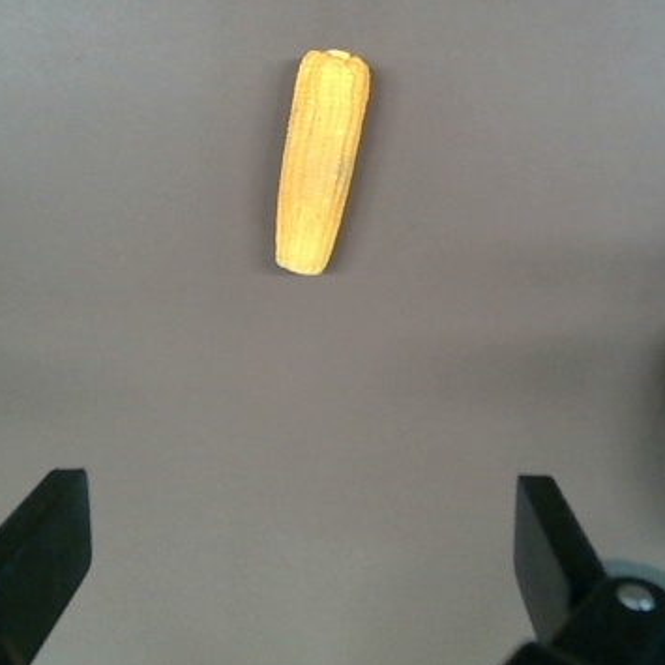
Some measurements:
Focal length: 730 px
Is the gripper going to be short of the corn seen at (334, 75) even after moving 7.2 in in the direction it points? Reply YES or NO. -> YES
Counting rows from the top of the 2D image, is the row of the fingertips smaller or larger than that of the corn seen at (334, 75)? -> larger
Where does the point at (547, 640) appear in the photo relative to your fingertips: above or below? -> below
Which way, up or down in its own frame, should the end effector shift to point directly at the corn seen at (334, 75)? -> up
